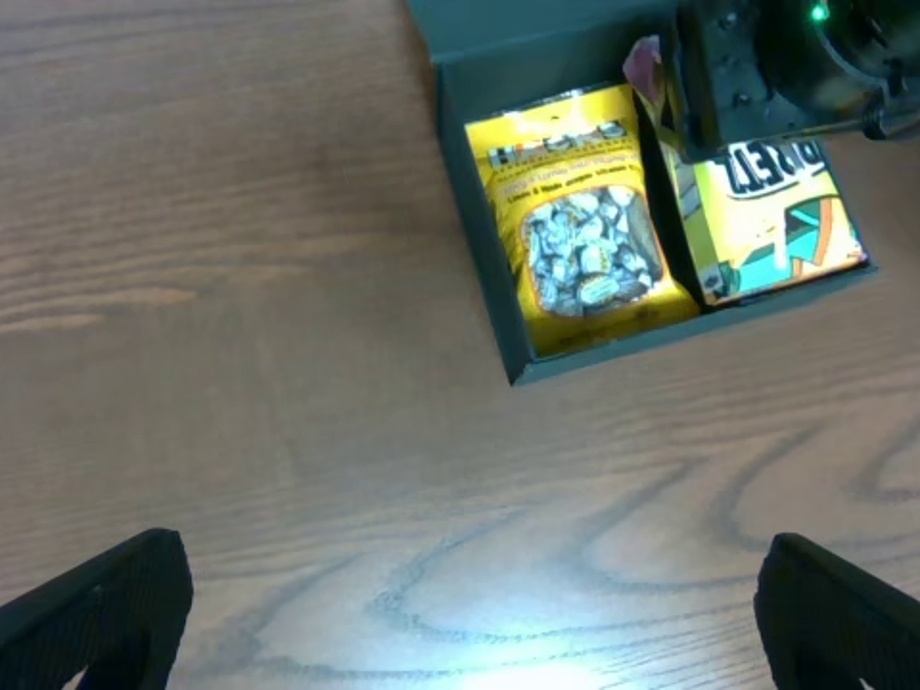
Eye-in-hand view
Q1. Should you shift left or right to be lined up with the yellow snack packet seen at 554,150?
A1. right

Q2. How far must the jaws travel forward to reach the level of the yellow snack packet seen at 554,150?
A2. 34.2 cm

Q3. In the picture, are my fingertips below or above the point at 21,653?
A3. above

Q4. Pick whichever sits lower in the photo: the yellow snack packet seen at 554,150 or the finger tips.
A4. the finger tips

